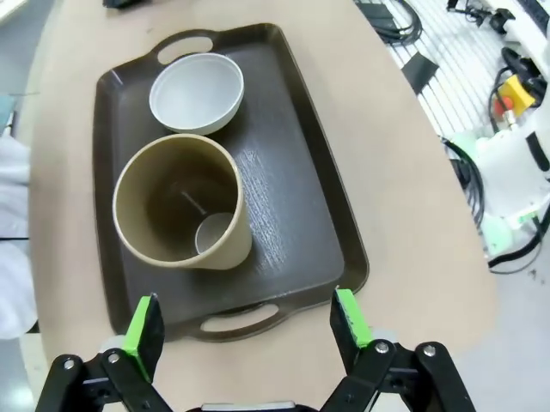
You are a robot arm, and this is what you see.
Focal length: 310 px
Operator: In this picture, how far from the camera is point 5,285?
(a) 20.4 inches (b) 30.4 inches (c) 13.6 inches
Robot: (c) 13.6 inches
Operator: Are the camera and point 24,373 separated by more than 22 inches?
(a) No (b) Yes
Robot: (b) Yes
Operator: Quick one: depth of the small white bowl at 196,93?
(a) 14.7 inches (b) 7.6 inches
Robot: (a) 14.7 inches
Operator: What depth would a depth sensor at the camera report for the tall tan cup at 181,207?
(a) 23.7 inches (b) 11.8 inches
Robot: (b) 11.8 inches
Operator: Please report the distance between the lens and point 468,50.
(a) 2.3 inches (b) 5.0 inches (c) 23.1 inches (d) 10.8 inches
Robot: (c) 23.1 inches
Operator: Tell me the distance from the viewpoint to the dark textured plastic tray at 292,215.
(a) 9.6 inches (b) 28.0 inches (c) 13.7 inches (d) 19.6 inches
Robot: (c) 13.7 inches
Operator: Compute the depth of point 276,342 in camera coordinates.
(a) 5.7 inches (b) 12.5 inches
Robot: (b) 12.5 inches
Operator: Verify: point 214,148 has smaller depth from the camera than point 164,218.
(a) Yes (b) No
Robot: (a) Yes
